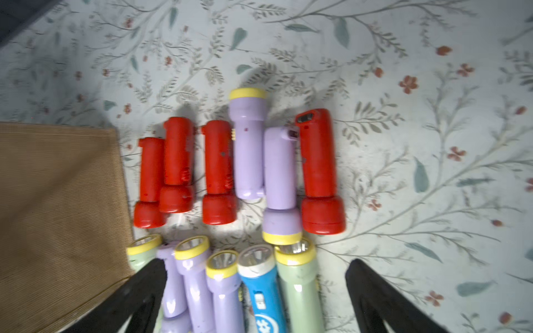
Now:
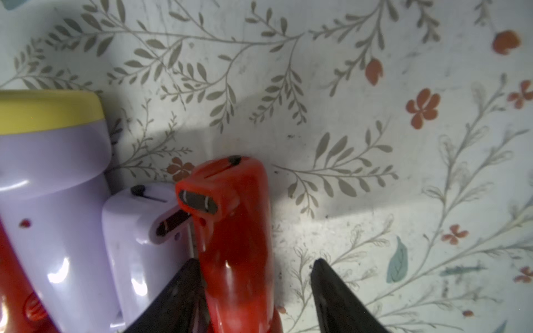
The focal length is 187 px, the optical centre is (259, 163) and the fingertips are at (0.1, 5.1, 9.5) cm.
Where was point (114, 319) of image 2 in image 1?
[259, 189]
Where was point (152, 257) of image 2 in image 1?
[287, 144]
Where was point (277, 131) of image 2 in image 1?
[335, 103]
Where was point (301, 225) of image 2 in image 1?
[351, 152]
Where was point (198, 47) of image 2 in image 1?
[301, 75]
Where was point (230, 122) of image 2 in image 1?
[313, 102]
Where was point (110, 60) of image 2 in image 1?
[268, 85]
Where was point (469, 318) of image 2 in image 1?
[500, 227]
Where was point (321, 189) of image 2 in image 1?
[360, 130]
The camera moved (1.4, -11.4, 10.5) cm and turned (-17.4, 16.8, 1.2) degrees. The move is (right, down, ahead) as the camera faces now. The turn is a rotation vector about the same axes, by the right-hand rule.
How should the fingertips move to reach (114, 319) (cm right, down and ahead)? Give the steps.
Same point in image 1: (259, 189)
Lens distortion: small
With the camera's turn undone = (259, 189) rotated by (17.4, -16.8, -1.2) degrees = (202, 132)
Disparity in y = 132 − 319 = -187 px
Pixels from centre = 132 − 163 = -31 px
Depth = (focal length × move down − pixels from centre × move ahead) ÷ disparity = (187 × (-11.4) − (-31) × 10.5) ÷ (-187) = (-2131.8 − (-325.5)) ÷ (-187) = -1806.3 ÷ (-187) = 9.7 cm
Right of the camera ≈ -7.5 cm
Down from the camera ≈ 7.6 cm
Offset = (right, down, depth) − fingertips = (-7.5, 7.6, 9.7) − (0.1, 5.1, 9.5) = (-7.6, 2.5, 0.2) cm
Between the fingers? no
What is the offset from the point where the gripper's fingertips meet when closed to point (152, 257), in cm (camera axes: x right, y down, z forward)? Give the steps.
Same point in image 1: (287, 144)
Lens distortion: small
With the camera's turn undone = (287, 144) rotated by (17.4, -16.8, -1.2) degrees = (230, 82)
Disparity in y = 82 − 257 = -175 px
Pixels from centre = 82 − 163 = -81 px
Depth = (focal length × move down − pixels from centre × move ahead) ÷ disparity = (187 × (-11.4) − (-81) × 10.5) ÷ (-175) = (-2131.8 − (-850.5)) ÷ (-175) = -1281.3 ÷ (-175) = 7.3 cm
Right of the camera ≈ -4.2 cm
Down from the camera ≈ 3.4 cm
Offset = (right, down, depth) − fingertips = (-4.2, 3.4, 7.3) − (0.1, 5.1, 9.5) = (-4.3, -1.7, -2.2) cm
Between the fingers? no
